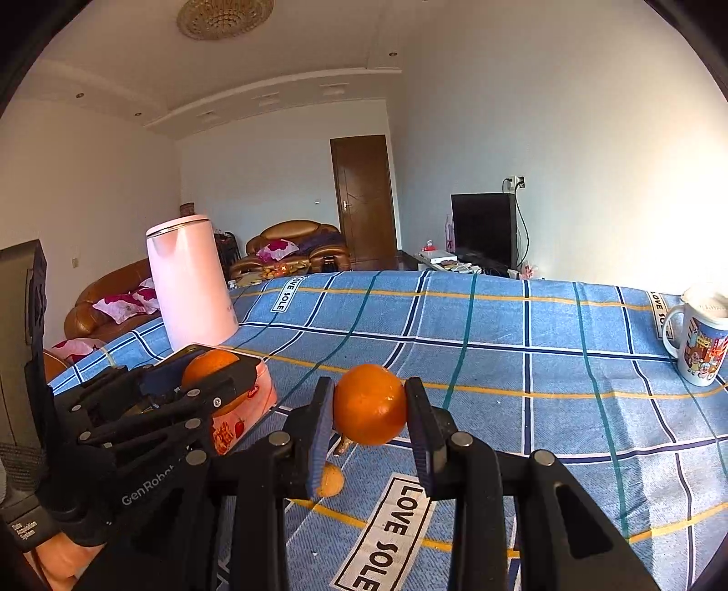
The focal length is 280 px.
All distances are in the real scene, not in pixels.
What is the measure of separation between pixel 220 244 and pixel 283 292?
371.6 centimetres

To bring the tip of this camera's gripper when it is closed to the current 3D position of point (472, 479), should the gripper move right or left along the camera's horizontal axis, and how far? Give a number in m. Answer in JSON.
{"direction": "right", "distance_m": 0.025}

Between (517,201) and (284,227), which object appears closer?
(517,201)

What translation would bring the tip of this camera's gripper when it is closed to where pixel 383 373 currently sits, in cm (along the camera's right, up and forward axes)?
(0.6, 1.0, -0.8)

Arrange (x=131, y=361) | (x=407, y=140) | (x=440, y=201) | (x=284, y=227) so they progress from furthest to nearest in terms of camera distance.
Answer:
(x=284, y=227), (x=407, y=140), (x=440, y=201), (x=131, y=361)

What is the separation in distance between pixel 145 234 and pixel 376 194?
11.482 ft

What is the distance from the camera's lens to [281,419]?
9.58 inches

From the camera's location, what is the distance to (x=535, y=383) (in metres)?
0.238

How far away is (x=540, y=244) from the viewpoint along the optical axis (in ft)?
4.371

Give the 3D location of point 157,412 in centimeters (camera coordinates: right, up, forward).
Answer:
(-8.9, -4.2, 8.8)

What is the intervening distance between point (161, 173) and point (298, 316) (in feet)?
14.345

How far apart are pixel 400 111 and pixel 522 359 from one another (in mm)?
3955

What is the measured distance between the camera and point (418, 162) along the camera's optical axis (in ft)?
9.721

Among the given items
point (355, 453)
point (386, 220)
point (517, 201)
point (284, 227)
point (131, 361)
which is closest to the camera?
point (355, 453)

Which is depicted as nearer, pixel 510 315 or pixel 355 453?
pixel 355 453

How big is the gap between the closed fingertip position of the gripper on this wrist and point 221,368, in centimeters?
8.0

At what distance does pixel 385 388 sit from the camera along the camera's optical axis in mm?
113

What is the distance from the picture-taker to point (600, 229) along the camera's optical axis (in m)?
0.880

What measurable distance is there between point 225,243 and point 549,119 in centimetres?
400.9

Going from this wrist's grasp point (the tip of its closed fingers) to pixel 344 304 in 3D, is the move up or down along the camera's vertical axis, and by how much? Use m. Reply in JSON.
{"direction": "up", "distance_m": 0.050}

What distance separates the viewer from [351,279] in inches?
18.11

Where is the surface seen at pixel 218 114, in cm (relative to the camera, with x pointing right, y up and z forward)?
(-220.3, 293.9, 290.7)

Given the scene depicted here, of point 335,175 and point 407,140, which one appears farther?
point 335,175

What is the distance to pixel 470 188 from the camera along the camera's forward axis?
199.1cm

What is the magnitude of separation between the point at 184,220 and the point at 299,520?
41.5 centimetres

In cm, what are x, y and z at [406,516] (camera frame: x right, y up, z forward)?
(2.5, -12.9, 14.2)

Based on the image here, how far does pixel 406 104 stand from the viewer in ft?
9.184
